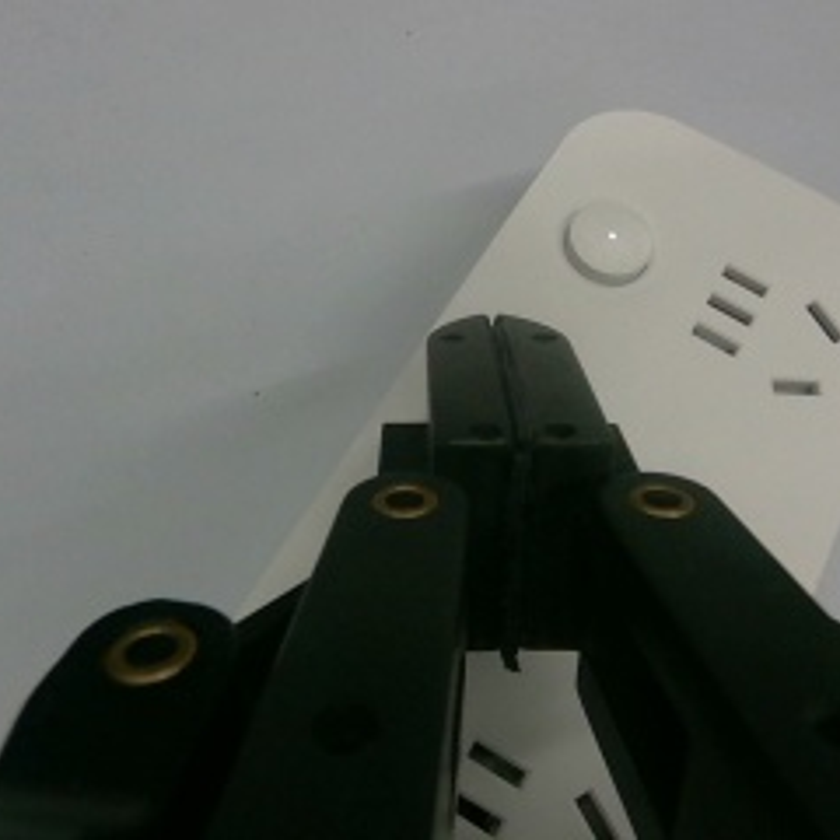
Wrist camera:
Input: So the gripper opens to 3.5 cm. Is the round button too wide for it? True or false?
Output: False
Input: Please state how far the power strip located at <722, 288> has to travel left/right, up/down and forward/back, in directions relative to the camera, to get to the round button located at <610, 239>. Report lengths in centimetres.
Output: 1.8 left, 0.8 up, 0.0 forward
